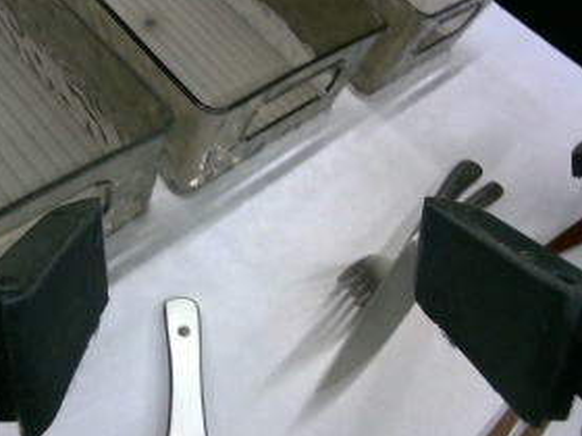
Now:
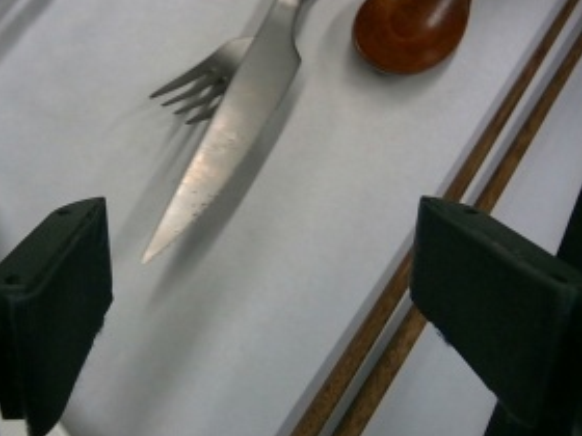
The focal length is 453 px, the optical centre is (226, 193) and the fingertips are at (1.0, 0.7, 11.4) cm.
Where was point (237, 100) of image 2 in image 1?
[383, 301]
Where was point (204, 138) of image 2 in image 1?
[356, 318]
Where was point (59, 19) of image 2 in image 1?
[266, 202]
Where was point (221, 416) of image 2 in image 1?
out of view
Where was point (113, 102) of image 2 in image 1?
[290, 270]
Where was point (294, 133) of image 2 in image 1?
[404, 334]
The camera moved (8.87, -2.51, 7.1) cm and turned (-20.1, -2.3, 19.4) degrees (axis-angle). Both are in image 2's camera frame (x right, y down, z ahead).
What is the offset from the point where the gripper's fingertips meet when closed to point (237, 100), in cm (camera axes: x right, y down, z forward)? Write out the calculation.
In image 1: (383, 301)
Lens distortion: small
Without the rotation = (383, 301) rotated by (20.1, 2.3, -19.4) degrees = (404, 81)
Disparity in x = 404 - 237 = 167 px
Pixels from centre = 404 - 226 = 178 px
Depth = (focal length * move right - pixels from centre * move ahead) / disparity = (453 * 8.87 - 178 * 7.1) / 167 = (4018.11 - 1263.8) / 167 = 2754.31 / 167 = 16.5 cm
Right of the camera = (x - centre x) * depth / focal length = (237 - 226) * 16.5 / 453 = 0.4 cm
Down from the camera = (y - centre y) * depth / focal length = (100 - 193) * 16.5 / 453 = -3.4 cm
Offset = (right, down, depth) - fingertips = (0.4, -3.4, 16.5) - (1.0, 0.7, 11.4) = (-0.6, -4.1, 5.1) cm
Between the fingers? no
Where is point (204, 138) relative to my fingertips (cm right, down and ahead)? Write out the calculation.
In image 1: (356, 318)
Lens distortion: small
Without the rotation = (356, 318) rotated by (20.1, 2.3, -19.4) degrees = (381, 107)
Disparity in x = 381 - 204 = 177 px
Pixels from centre = 381 - 226 = 155 px
Depth = (focal length * move right - pixels from centre * move ahead) / disparity = (453 * 8.87 - 155 * 7.1) / 177 = (4018.11 - 1100.5) / 177 = 2917.61 / 177 = 16.5 cm
Right of the camera = (x - centre x) * depth / focal length = (204 - 226) * 16.5 / 453 = -0.8 cm
Down from the camera = (y - centre y) * depth / focal length = (138 - 193) * 16.5 / 453 = -2.0 cm
Offset = (right, down, depth) - fingertips = (-0.8, -2.0, 16.5) - (1.0, 0.7, 11.4) = (-1.8, -2.7, 5.1) cm
Between the fingers? no
